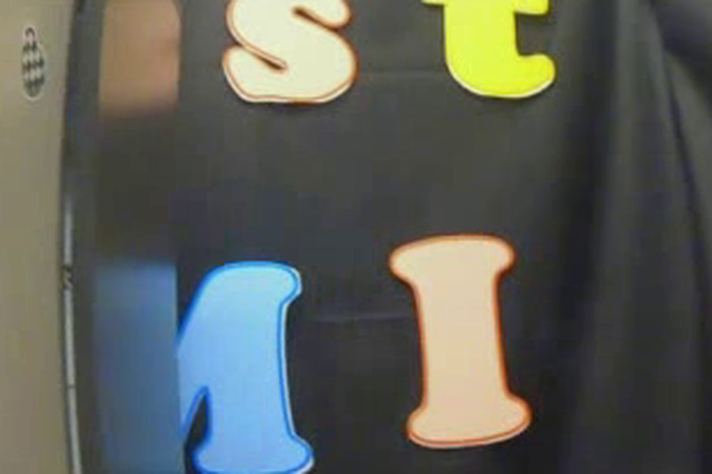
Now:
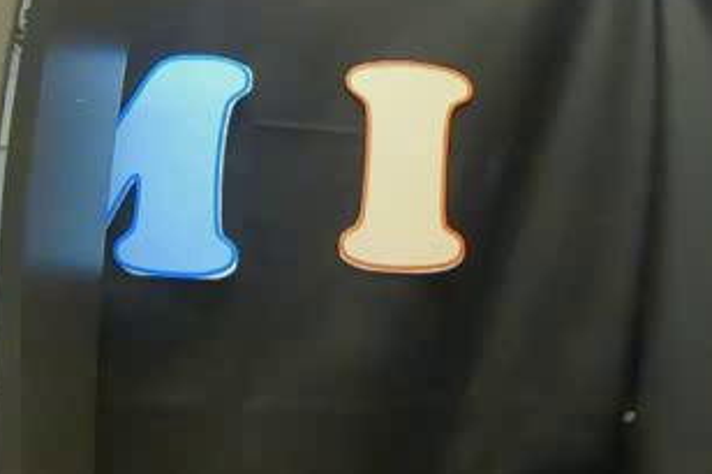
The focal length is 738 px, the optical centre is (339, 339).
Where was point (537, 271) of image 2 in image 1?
[603, 422]
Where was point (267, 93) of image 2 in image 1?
[316, 291]
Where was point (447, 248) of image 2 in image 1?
[512, 415]
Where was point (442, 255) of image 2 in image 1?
[508, 422]
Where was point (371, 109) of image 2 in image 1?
[418, 290]
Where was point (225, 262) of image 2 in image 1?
[301, 460]
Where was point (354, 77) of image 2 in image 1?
[398, 261]
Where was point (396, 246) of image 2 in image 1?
[462, 421]
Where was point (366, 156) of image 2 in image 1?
[421, 337]
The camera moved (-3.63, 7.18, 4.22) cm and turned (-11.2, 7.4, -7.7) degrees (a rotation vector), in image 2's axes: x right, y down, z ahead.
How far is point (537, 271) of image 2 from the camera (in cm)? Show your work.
In image 1: (603, 422)
Lens distortion: too large to triangulate
Depth by eye: about 93.0 cm
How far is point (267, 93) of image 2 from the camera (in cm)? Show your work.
In image 1: (316, 291)
Lens distortion: too large to triangulate
Depth by eye: about 85.5 cm
